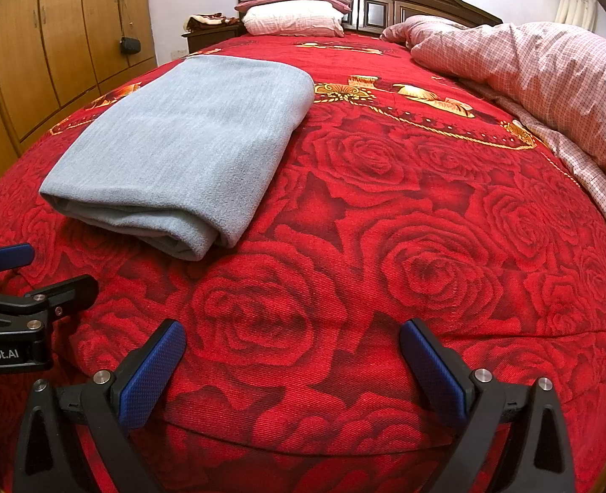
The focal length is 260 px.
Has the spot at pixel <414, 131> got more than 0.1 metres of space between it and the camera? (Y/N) Y
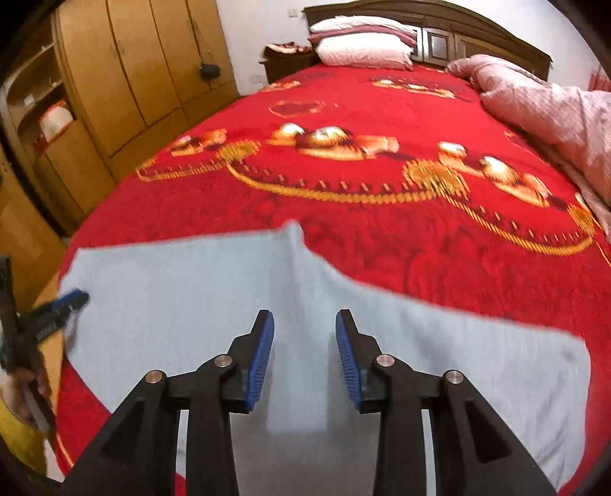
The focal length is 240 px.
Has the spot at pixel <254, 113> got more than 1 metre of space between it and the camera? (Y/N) N
